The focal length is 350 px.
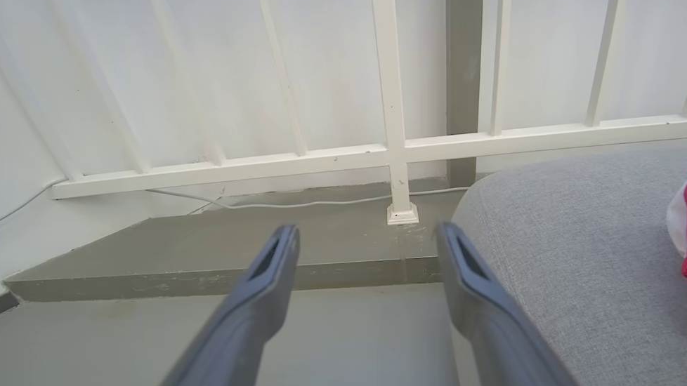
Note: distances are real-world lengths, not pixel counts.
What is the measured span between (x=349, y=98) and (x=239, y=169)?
13.71 inches

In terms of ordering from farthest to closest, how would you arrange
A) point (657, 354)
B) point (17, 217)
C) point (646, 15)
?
1. point (17, 217)
2. point (646, 15)
3. point (657, 354)

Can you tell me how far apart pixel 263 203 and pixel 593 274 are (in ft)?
2.721

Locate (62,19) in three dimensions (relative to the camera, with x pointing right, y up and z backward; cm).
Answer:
(-56.6, 35.1, -70.2)

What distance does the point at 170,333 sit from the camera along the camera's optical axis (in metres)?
0.719

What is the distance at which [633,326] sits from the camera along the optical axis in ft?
0.693

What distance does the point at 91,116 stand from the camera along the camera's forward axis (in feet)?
2.825

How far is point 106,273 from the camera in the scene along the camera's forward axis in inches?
32.05

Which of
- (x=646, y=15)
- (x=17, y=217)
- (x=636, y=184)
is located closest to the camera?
(x=636, y=184)

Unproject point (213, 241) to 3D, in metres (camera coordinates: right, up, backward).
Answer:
(-0.315, -0.121, -0.853)

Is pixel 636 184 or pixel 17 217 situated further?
pixel 17 217

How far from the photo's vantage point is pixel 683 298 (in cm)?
21.2

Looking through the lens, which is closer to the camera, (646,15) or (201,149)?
(646,15)

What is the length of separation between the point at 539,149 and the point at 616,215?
425 millimetres

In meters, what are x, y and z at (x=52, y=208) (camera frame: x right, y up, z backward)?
(-0.727, -0.038, -0.867)

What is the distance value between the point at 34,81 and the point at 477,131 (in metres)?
1.026

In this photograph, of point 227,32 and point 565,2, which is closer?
point 565,2

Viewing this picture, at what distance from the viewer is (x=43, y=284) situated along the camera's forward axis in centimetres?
84.1

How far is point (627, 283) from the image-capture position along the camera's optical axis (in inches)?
9.31

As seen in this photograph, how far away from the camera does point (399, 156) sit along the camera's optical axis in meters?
0.719

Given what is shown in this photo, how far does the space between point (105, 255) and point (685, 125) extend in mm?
1315

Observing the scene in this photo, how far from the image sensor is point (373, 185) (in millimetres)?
960

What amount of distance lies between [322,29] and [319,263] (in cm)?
55.4
